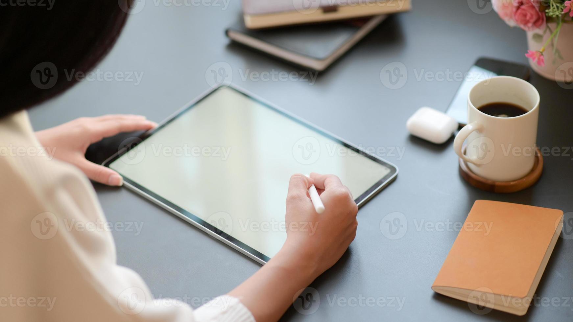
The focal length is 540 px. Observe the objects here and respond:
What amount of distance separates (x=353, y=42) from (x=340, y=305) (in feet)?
2.32

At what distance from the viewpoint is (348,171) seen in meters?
0.98

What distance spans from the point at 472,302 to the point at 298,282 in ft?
0.82

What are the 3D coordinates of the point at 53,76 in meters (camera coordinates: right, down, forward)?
(-0.26, -0.10, 0.61)

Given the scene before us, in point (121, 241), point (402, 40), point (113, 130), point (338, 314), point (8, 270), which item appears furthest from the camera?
point (402, 40)

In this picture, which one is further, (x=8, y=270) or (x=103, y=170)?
(x=103, y=170)

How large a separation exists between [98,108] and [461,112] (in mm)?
779

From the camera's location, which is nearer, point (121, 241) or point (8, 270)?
point (8, 270)

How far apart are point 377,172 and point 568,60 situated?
0.46m

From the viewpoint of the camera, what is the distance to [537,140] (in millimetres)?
993

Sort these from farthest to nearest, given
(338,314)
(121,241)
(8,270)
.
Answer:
1. (121,241)
2. (338,314)
3. (8,270)

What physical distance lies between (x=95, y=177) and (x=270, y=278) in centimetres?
42

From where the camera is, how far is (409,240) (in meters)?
0.87

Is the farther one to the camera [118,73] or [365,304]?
[118,73]

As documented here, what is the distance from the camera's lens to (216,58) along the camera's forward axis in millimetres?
1308

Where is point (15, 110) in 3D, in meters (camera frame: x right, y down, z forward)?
(-0.30, -0.06, 0.60)

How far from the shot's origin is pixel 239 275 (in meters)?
0.85

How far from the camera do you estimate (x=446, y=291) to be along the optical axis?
0.78 metres

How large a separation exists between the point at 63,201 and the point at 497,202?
0.65m

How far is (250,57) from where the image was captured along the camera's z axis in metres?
1.30

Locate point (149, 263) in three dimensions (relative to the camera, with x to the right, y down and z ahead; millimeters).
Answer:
(-223, 166, 878)

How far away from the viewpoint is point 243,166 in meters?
1.02

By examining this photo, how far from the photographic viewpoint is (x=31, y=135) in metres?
0.65
